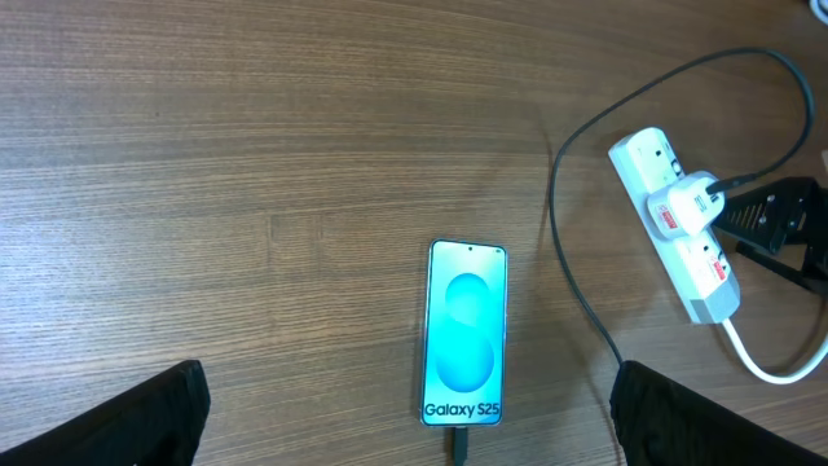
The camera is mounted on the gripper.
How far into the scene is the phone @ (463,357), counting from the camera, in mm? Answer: 338 mm
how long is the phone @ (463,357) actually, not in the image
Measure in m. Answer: 0.144 m
